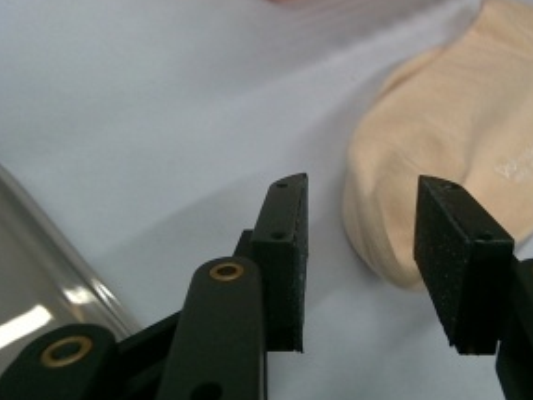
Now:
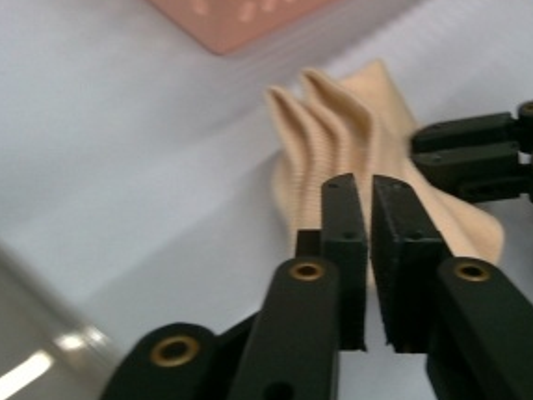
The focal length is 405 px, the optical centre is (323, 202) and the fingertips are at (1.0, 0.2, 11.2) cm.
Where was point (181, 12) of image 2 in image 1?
out of view
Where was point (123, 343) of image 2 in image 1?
[136, 305]
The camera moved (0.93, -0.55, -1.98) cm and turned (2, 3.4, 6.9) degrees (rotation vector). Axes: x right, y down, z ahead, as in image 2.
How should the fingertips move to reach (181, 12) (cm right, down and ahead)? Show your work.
Match in image 1: out of view, so can't triangulate
Depth by eye ≈ 18.6 cm
Right of the camera = (x − centre x) × depth / focal length = (181 − 323) × 18.6 / 405 = -6.5 cm
Down from the camera = (y − centre y) × depth / focal length = (12 − 202) × 18.6 / 405 = -8.7 cm
From the fingertips = (right, down, depth) − fingertips = (-6.5, -8.7, 18.6) − (1.0, 0.2, 11.2) = (-7.5, -8.9, 7.4) cm
Between the fingers? no
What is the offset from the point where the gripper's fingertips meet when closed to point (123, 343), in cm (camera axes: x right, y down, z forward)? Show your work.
Match in image 1: (136, 305)
Lens distortion: small
Without the rotation = (136, 305) rotated by (-2, -3.4, -6.9) degrees = (119, 348)
Disparity in y = 348 − 343 = 5 px, too small to triangulate
Depth by eye ≈ 11.7 cm
Right of the camera = (x − centre x) × depth / focal length = (123 − 323) × 11.7 / 405 = -5.8 cm
Down from the camera = (y − centre y) × depth / focal length = (343 − 202) × 11.7 / 405 = 4.1 cm
From the fingertips = (right, down, depth) − fingertips = (-5.8, 4.1, 11.7) − (1.0, 0.2, 11.2) = (-6.8, 3.9, 0.5) cm
Between the fingers? no
